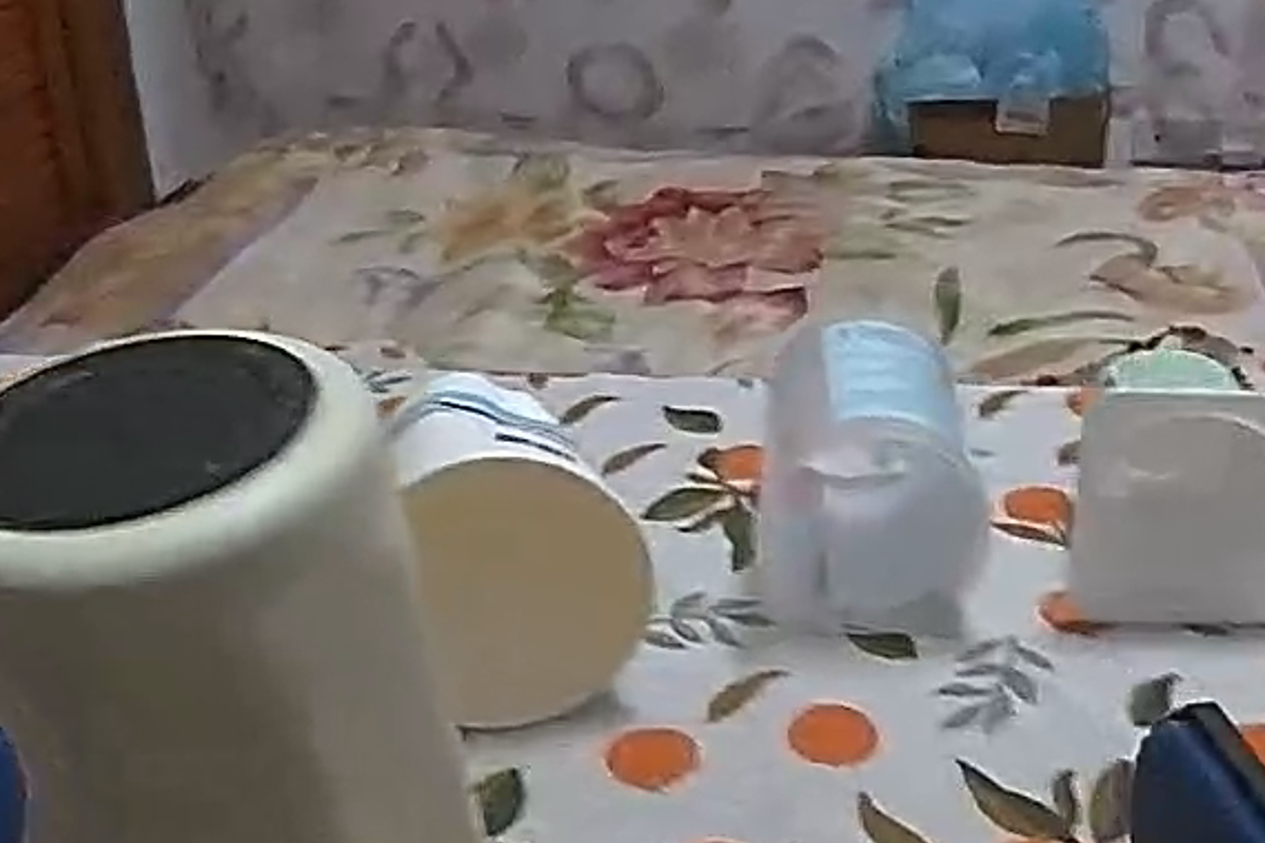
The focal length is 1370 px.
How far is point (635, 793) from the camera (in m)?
0.29
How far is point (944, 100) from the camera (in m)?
2.00
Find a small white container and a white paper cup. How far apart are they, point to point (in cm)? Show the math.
Small white container: at (873, 513), depth ≈ 33.1 cm
White paper cup: at (529, 553), depth ≈ 30.3 cm
Gap in the image plane ≈ 8.4 cm
Depth gap = 33.1 - 30.3 = 2.8 cm
Straight-line distance = √(gap in the image plane² + depth gap²) = √(8.4² + 2.8²) = 8.9 cm
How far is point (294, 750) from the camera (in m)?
0.16
